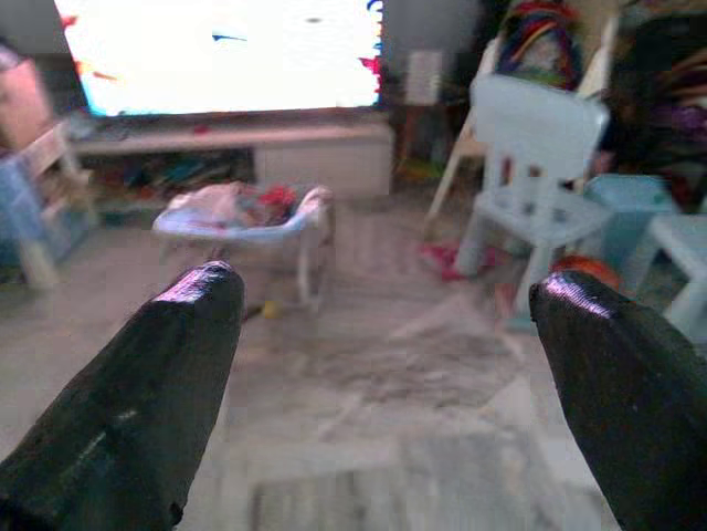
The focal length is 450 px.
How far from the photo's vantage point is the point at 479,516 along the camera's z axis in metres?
0.870

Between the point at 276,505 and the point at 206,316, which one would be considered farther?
the point at 276,505

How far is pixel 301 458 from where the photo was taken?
961 mm

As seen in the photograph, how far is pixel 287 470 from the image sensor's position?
93.8 cm

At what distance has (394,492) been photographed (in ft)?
2.969

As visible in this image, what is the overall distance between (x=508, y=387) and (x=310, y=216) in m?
0.669

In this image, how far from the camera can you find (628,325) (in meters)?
0.072

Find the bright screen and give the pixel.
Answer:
[221,51]

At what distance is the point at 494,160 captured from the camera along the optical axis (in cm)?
126.3

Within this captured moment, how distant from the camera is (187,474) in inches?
2.87

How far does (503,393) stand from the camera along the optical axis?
1102 millimetres

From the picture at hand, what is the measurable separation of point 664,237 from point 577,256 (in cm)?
21.8

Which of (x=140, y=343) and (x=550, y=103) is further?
(x=550, y=103)

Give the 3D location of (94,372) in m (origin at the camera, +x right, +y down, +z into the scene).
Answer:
(-0.036, 0.015, 0.063)

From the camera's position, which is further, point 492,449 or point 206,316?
point 492,449

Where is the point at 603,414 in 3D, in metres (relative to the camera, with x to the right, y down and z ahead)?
(0.042, 0.025, 0.074)

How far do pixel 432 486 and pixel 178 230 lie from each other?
2.648 feet

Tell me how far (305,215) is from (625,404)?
1.145 m
